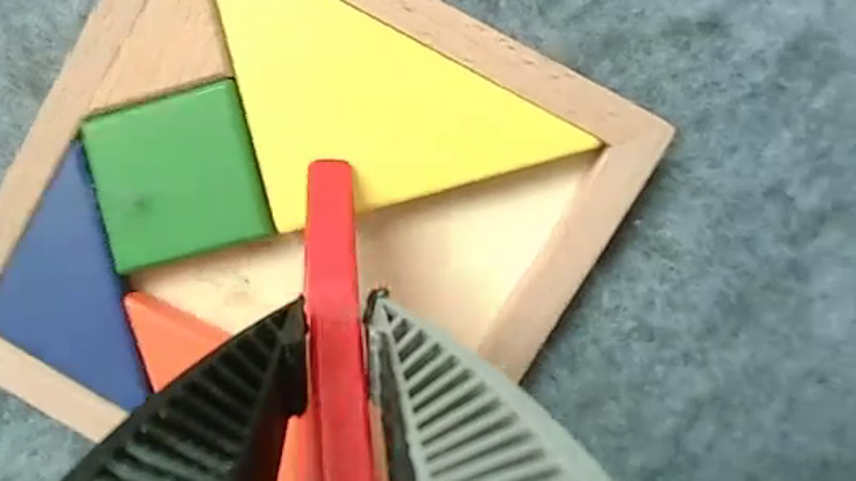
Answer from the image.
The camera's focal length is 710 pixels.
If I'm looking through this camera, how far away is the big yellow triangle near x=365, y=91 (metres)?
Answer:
I'd say 0.148 metres.
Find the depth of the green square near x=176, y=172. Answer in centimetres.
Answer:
It's 15.3 centimetres away.
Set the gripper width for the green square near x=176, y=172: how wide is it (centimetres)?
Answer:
That'd be about 3.6 centimetres.
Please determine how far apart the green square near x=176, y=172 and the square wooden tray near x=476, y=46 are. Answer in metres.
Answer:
Looks like 0.068 metres.
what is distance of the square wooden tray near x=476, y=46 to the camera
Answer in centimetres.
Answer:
14.5 centimetres or so.
